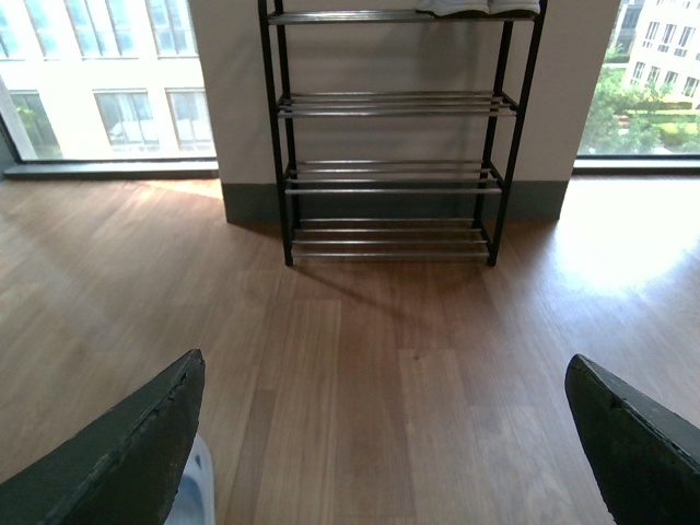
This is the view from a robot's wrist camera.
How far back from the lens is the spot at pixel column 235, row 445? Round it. Roughly 64 cm.
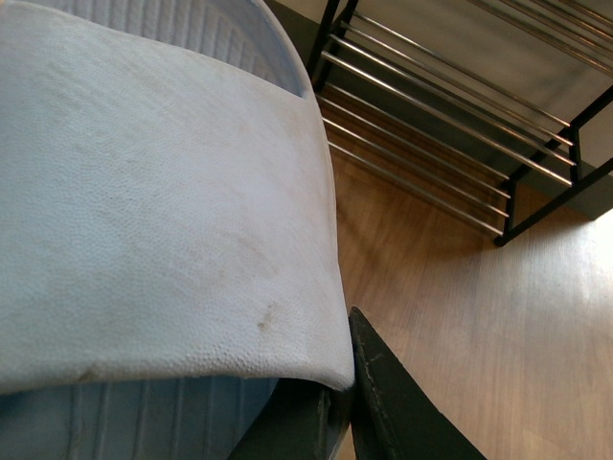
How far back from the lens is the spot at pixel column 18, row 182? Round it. Roughly 6 cm.
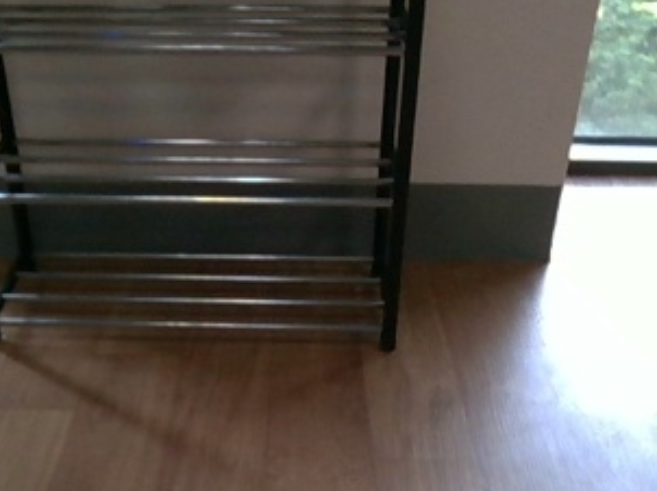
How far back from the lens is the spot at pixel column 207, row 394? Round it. Roughly 95 cm.
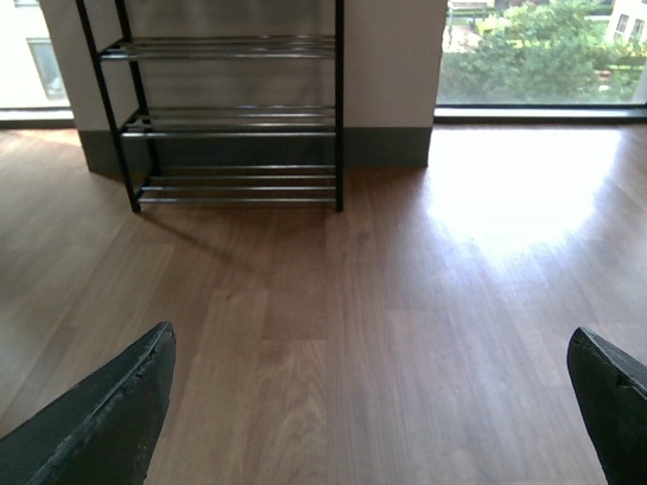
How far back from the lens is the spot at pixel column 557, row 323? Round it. Roughly 80 cm.
